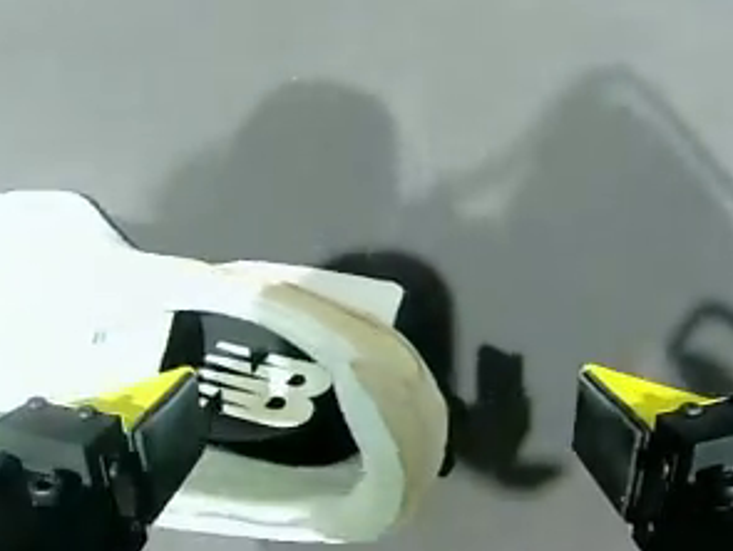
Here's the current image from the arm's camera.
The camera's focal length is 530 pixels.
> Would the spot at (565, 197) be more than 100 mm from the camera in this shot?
yes
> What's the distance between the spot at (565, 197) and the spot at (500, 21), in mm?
about 91 mm
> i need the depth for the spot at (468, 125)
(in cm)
about 23.0 cm
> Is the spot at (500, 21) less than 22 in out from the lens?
yes
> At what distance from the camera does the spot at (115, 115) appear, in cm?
about 22.5 cm
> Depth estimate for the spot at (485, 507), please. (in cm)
about 23.8 cm
